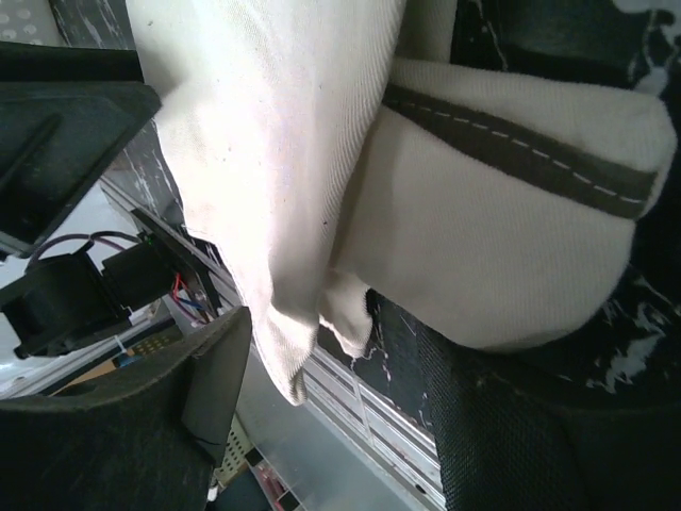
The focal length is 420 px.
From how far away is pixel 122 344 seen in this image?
0.757 meters

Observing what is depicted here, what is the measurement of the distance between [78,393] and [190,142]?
13.6 centimetres

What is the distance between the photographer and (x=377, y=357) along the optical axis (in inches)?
7.79

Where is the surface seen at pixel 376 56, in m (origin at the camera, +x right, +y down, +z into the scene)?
(0.007, -0.039, 0.079)

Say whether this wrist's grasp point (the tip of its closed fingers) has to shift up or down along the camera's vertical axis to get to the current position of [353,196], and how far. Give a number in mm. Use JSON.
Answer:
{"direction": "up", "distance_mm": 36}

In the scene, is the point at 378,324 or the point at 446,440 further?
the point at 378,324

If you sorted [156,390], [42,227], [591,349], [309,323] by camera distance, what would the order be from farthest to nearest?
[42,227] > [309,323] > [591,349] > [156,390]

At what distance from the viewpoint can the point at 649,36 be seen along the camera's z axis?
2.57 inches

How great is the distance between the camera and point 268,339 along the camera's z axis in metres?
0.169

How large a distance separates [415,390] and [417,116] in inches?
5.12

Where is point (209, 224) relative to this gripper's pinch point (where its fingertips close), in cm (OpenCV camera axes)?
(-6.6, -3.8, 6.8)

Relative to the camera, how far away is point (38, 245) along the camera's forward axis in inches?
6.88

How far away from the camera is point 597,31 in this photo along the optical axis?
70mm

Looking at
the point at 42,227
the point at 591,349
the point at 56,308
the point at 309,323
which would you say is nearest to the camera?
the point at 591,349

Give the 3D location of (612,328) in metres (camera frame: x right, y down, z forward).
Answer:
(0.062, 0.016, 0.095)

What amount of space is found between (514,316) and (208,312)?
388mm

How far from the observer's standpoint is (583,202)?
2.92 inches

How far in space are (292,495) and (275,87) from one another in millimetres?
770

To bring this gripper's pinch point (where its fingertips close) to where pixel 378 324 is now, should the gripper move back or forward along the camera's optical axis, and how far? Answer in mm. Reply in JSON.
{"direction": "forward", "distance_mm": 33}

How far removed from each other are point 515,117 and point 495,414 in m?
0.056

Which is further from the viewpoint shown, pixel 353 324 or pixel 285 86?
pixel 353 324

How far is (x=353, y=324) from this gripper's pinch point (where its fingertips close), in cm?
3.0

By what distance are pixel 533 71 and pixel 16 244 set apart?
0.195 metres

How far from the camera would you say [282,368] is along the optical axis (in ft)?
0.552

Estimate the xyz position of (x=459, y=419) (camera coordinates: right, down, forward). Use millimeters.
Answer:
(28, 38, 100)

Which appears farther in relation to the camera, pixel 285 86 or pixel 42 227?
pixel 42 227

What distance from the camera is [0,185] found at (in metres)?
0.162
